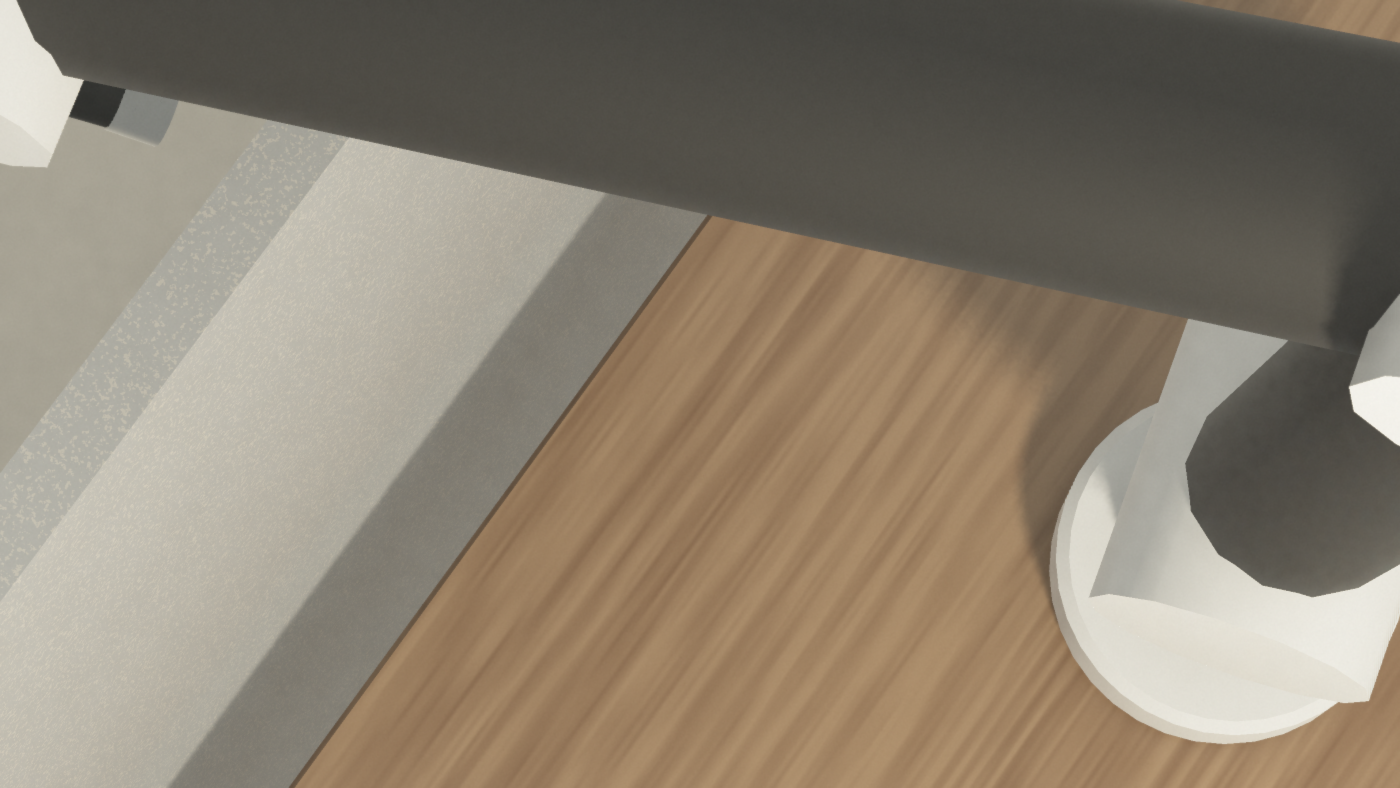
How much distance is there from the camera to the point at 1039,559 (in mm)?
1321

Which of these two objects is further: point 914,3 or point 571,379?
point 571,379

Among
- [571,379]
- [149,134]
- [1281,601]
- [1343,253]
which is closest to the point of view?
[1343,253]

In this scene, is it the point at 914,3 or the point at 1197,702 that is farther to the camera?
the point at 1197,702

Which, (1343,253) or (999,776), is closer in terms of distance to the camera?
(1343,253)

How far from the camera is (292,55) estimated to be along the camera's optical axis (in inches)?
34.69

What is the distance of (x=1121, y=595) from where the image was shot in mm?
1147

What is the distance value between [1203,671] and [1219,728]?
0.063ft

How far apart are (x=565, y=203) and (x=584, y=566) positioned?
0.404 feet

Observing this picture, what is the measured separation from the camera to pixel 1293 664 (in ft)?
3.779

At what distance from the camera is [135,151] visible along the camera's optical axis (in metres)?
2.242

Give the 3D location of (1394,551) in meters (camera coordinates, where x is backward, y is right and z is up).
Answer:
(-1.034, 0.182, -0.041)

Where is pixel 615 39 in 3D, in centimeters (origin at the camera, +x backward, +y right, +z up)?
(-85.2, -1.8, 7.7)

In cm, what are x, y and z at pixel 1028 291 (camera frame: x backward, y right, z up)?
(-133.8, 11.2, 3.5)

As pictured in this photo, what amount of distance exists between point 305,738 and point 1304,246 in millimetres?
804

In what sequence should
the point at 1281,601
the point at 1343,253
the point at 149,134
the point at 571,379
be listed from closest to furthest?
the point at 1343,253, the point at 1281,601, the point at 149,134, the point at 571,379

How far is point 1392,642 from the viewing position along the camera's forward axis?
131.4 centimetres

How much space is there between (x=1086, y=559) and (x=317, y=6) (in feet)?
1.582

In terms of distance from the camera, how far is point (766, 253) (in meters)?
1.342

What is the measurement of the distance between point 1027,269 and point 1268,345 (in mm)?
319

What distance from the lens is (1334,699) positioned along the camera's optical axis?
3.884ft

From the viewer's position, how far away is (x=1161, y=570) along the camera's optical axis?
1.138 metres

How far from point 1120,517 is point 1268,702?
0.445 feet
